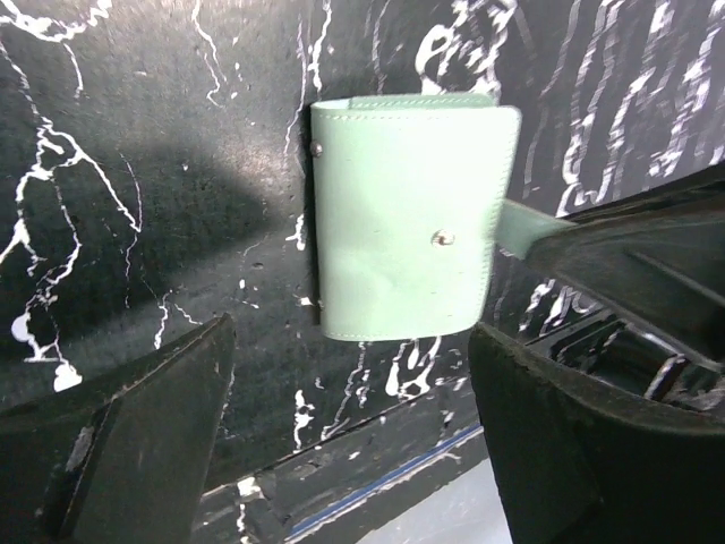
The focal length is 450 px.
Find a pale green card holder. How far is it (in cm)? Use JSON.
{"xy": [411, 167], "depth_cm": 16.6}
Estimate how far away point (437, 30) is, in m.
0.187
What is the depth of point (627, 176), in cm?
34.8
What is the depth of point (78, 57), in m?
0.122
